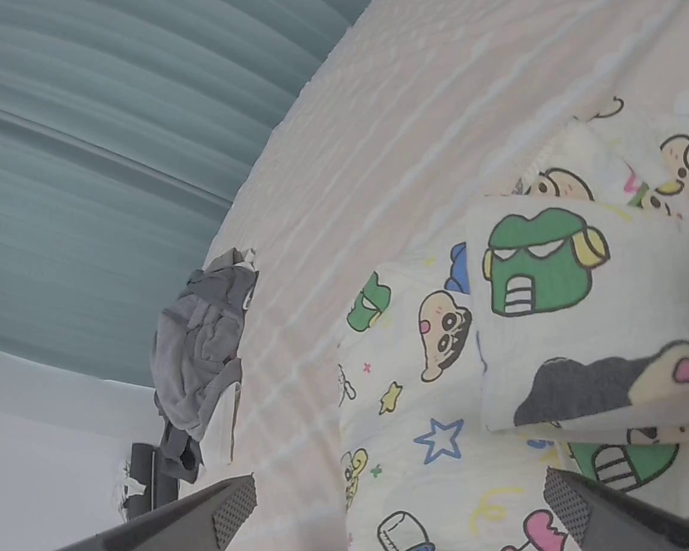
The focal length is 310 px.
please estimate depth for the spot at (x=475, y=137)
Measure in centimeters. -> 23 centimeters
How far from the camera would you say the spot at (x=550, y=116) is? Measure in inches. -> 7 inches
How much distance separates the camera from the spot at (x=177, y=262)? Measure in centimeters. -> 163 centimeters
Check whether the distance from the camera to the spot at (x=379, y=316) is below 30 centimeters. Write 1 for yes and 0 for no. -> 1
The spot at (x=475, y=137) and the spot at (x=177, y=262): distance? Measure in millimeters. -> 1723 millimeters
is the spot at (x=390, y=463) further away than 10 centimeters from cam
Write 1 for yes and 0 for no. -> 1
